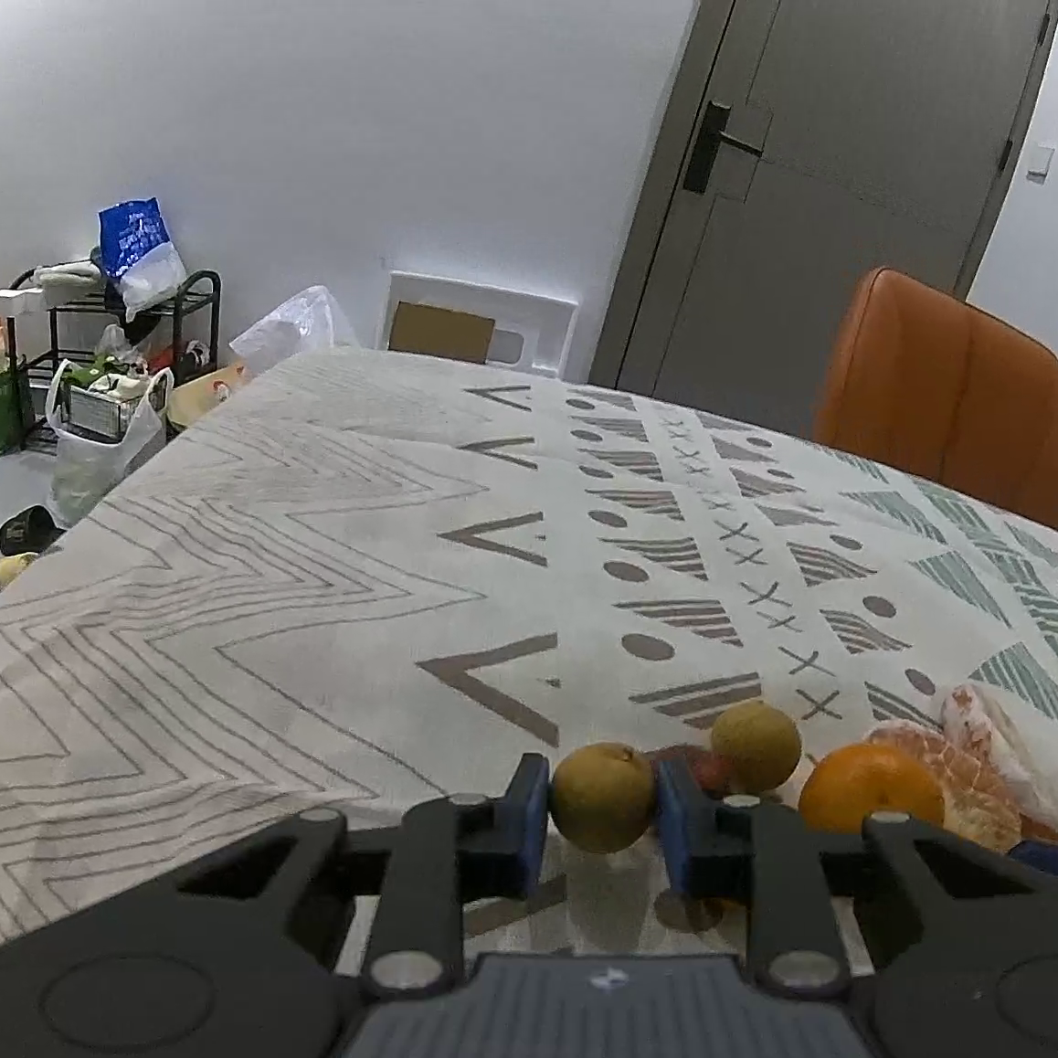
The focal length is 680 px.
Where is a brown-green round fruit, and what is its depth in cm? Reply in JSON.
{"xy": [601, 801], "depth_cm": 13.3}
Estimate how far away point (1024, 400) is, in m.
0.734
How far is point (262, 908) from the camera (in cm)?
6.5
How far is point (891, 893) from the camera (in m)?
0.078
